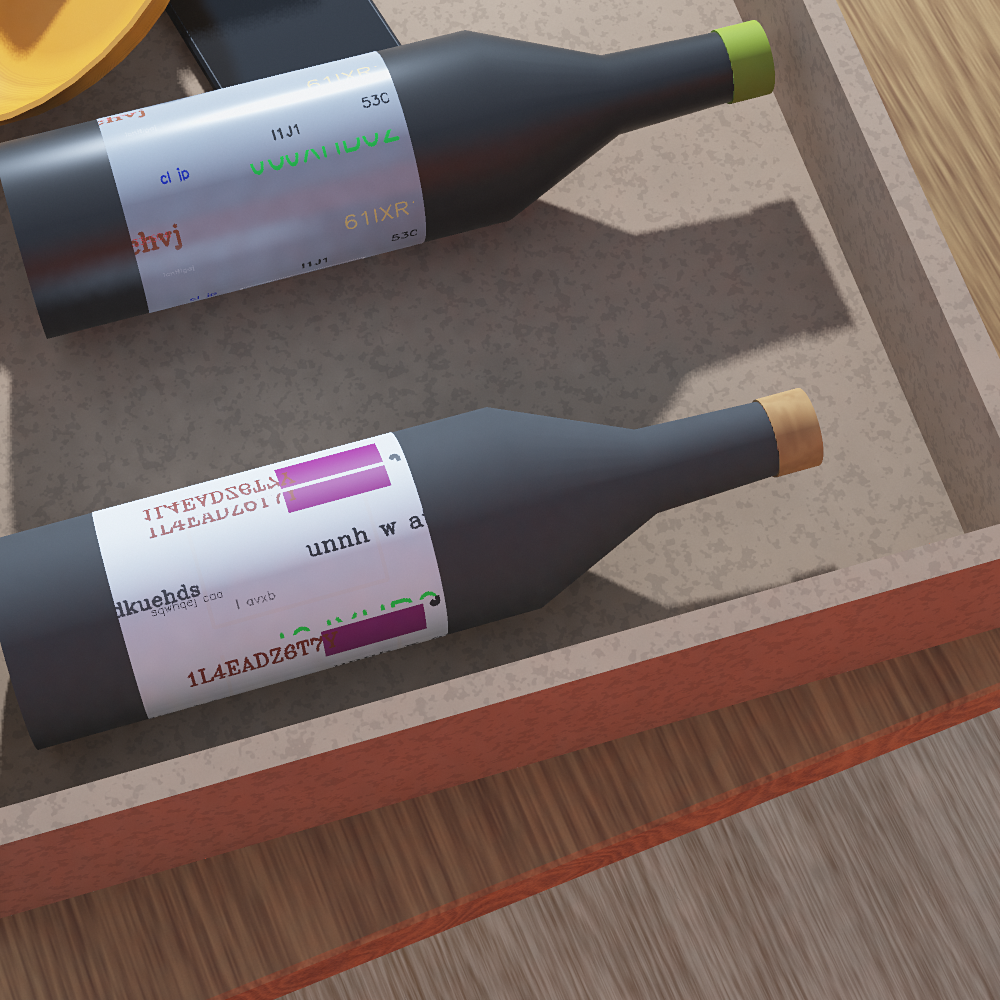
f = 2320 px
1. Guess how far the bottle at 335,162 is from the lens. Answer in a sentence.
It's about 86.6cm away.
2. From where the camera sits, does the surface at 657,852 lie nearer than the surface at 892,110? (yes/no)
No
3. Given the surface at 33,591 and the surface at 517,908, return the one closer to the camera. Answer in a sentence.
It looks like the surface at 33,591 is nearer.
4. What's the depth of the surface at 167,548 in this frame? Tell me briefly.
About 79.6cm.
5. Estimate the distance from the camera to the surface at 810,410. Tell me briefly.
Depth: 84.9cm.
